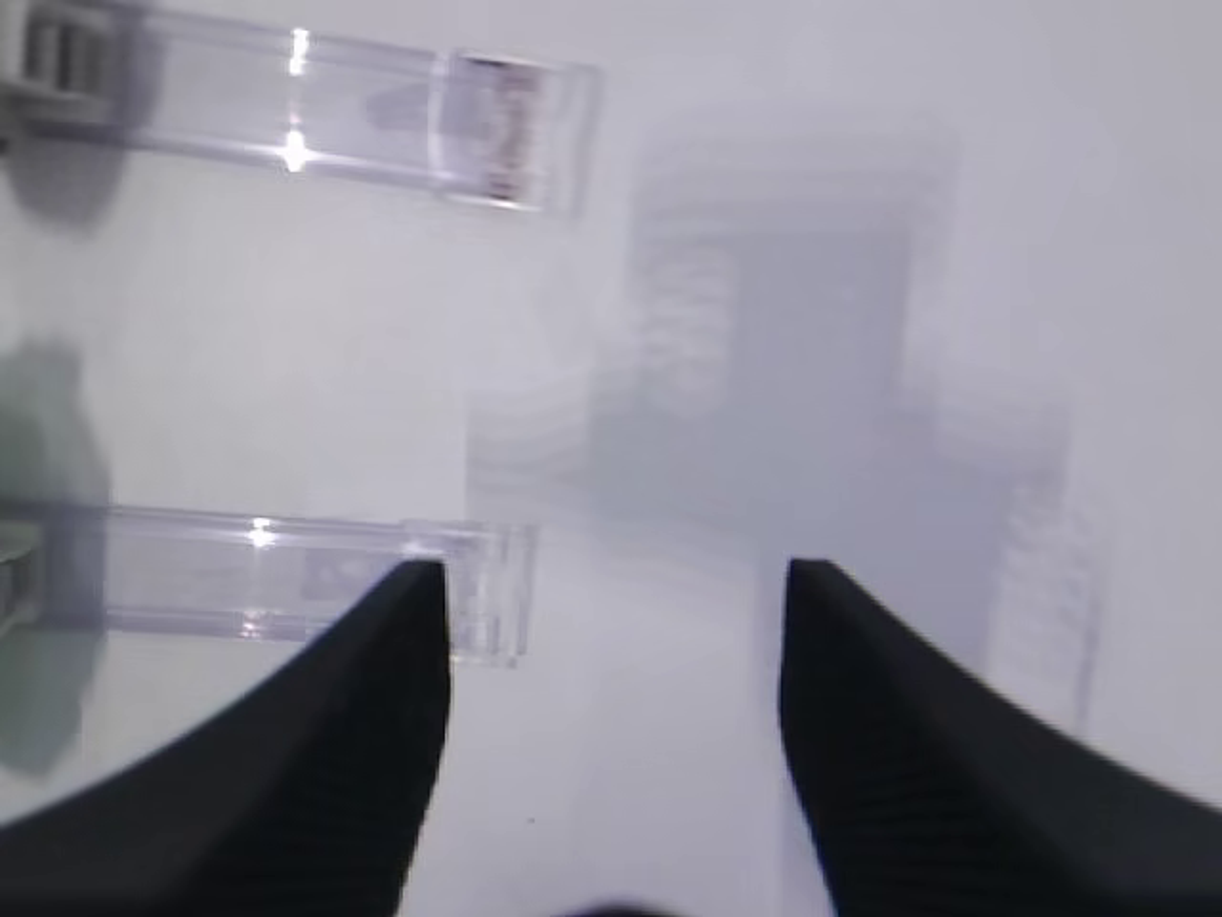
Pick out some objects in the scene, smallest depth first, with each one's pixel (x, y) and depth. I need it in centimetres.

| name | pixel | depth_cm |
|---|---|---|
| clear plastic tube | [505, 132] | 24.3 |
| clear plastic tube | [163, 572] | 25.4 |

